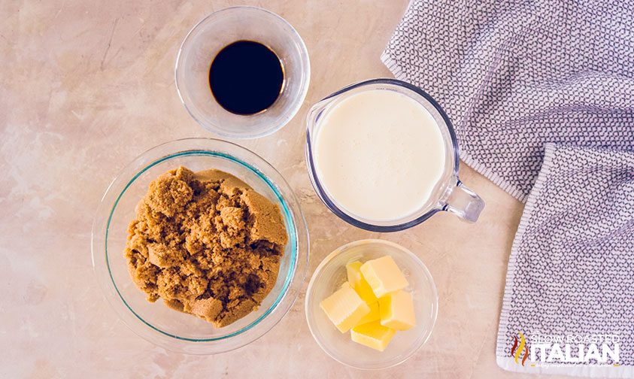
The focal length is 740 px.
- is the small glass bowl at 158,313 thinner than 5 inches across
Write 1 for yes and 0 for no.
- 0
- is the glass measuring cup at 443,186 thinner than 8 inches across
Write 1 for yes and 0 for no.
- 1
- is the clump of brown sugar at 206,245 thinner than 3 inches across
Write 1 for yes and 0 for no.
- 0
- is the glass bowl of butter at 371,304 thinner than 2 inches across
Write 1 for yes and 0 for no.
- 0
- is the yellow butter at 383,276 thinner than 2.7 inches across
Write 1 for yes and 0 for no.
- 1
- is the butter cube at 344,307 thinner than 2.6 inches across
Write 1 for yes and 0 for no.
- 1
